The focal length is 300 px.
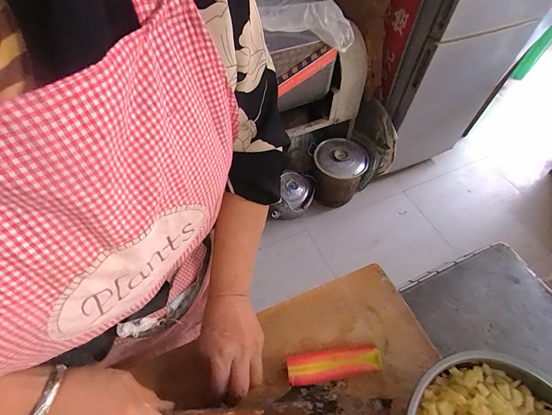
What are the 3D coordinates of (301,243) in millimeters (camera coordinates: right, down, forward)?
(130, 180, 1487)

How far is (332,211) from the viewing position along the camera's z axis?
165.1cm

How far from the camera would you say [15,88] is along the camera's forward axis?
0.472 feet

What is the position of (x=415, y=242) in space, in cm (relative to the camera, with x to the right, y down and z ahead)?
(73.0, 18.3, 154.7)

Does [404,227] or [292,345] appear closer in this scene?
[292,345]

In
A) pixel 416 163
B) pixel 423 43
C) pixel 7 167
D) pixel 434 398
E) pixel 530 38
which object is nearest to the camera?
pixel 7 167

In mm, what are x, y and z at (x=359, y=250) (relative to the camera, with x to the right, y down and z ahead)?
(429, 222, 1519)

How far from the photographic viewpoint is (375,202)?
1736mm

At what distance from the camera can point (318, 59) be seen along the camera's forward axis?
3.655 feet

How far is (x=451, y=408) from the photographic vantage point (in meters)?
0.35

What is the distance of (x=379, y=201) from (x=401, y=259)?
1.239 feet

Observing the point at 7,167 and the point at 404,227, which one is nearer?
the point at 7,167

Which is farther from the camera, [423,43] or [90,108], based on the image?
[423,43]

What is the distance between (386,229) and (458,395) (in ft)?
4.34

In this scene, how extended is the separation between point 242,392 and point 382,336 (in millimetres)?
221

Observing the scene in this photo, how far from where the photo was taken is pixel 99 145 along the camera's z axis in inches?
5.97

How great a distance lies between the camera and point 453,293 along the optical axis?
50.3cm

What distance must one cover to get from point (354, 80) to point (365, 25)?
209mm

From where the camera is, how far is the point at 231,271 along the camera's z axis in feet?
1.27

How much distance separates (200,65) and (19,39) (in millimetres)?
97

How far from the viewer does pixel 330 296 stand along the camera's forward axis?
18.59 inches

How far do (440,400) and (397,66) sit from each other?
4.057 ft

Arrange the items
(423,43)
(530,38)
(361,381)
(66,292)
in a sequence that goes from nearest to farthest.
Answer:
(66,292) → (361,381) → (423,43) → (530,38)
